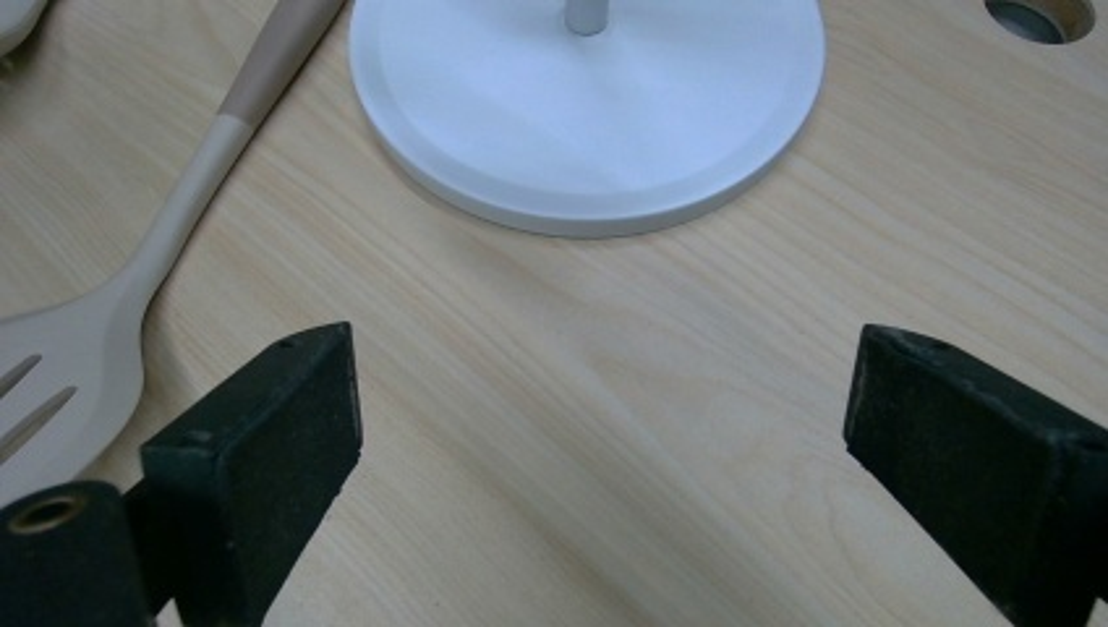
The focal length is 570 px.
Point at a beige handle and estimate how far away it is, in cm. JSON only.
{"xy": [262, 69], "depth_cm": 23.9}
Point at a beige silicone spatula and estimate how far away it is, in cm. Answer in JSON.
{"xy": [71, 346], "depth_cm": 18.6}
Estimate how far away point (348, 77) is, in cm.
25.4
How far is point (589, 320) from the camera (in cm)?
20.9
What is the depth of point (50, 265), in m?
0.22
